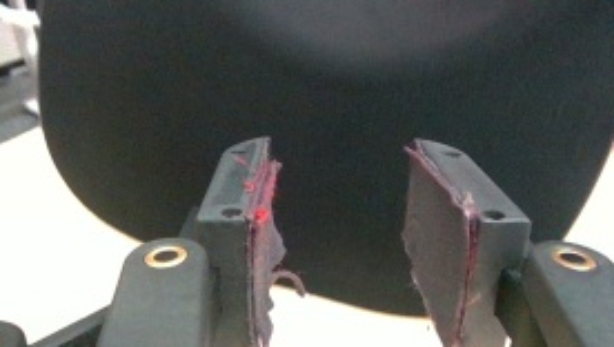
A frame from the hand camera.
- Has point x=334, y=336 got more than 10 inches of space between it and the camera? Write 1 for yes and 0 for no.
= 1
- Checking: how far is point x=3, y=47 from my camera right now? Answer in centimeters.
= 166.6
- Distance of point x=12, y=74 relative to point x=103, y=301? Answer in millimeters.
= 2242
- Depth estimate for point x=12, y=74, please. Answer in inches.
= 85.0
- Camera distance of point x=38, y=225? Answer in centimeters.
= 41.5
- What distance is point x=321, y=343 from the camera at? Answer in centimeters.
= 32.2
